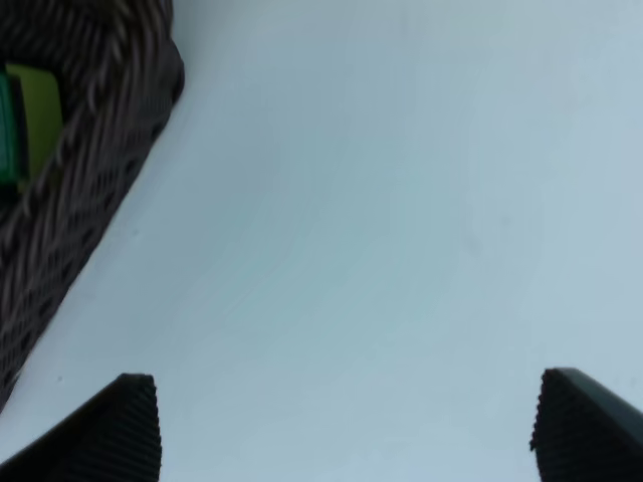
Along the tool axis, the dark brown basket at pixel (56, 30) sits beyond the tool tip by 18.2 cm.
The gripper, to aim squarely at the dark brown basket, must move in the image up.
To line the gripper up with the dark brown basket, it needs to move 12.0 cm to the left.
